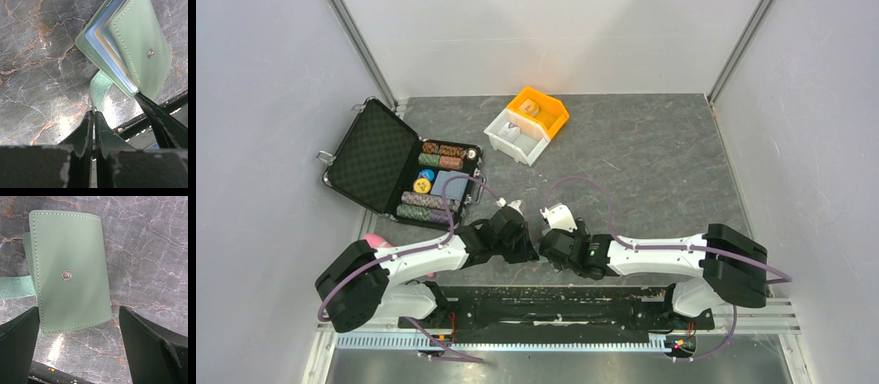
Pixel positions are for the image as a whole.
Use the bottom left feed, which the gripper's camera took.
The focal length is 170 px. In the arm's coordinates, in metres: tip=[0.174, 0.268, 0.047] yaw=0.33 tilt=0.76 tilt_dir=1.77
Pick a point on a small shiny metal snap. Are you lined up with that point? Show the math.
Small shiny metal snap: at (66, 275)
Spot straight below the gripper: (79, 309)
Offset right in the picture ≈ -0.011 m
Offset up in the picture ≈ 0.030 m
Picture right, in the arm's axes = (cos(yaw), sin(yaw)) = (cos(0.33), sin(0.33)) = (0.946, 0.324)
Picture up, in the arm's axes = (-sin(yaw), cos(yaw)) = (-0.324, 0.946)
Move = offset right × picture right + offset up × picture up = -0.011 × (0.946, 0.324) + 0.030 × (-0.324, 0.946) = (-0.020, 0.025) m
Goal = tip + move = (0.174, 0.268) + (-0.020, 0.025) = (0.154, 0.293) m
Length of the move = √((-0.020)² + 0.025²) = 0.032 m
Lined up (within 0.02 m)? 0.032 ≥ 0.02, so no
